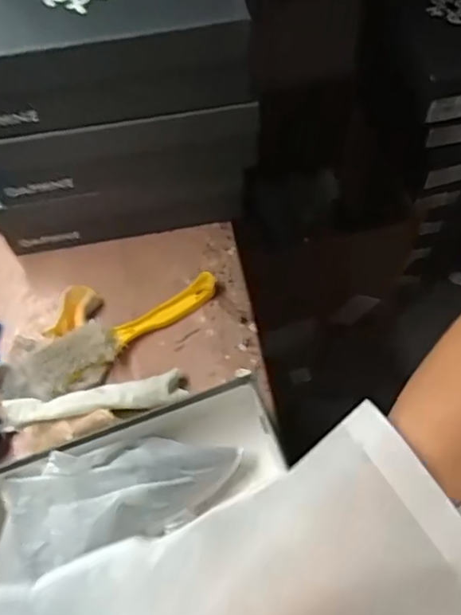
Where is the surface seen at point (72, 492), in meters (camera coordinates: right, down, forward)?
(-0.145, 0.169, 0.571)

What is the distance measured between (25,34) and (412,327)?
1.059m

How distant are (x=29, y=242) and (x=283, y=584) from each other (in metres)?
0.560

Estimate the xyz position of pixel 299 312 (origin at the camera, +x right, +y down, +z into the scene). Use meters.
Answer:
(0.153, 0.012, 1.398)

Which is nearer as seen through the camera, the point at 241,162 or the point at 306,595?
the point at 306,595

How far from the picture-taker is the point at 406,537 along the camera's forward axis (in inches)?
13.01

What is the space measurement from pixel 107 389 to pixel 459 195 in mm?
896

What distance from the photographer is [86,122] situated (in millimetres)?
621

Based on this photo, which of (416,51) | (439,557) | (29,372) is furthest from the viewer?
(416,51)

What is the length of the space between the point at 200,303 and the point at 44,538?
0.308 m

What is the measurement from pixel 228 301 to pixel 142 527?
0.904ft

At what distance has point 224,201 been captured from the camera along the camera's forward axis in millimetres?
760

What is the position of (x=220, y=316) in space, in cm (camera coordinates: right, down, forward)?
(-1.2, 1.1, 72.6)

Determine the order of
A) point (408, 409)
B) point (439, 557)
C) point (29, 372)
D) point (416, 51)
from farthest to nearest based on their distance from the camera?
point (416, 51) → point (29, 372) → point (408, 409) → point (439, 557)

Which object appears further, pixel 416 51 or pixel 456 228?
pixel 456 228

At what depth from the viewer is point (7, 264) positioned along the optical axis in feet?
2.570

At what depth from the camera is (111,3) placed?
0.569 m

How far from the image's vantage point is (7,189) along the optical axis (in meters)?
0.686

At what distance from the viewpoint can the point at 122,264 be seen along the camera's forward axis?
76.2 cm

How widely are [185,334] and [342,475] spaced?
0.398 meters

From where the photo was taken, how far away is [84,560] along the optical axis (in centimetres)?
42.4

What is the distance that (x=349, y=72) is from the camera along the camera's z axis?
1149 millimetres

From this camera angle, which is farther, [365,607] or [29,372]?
[29,372]
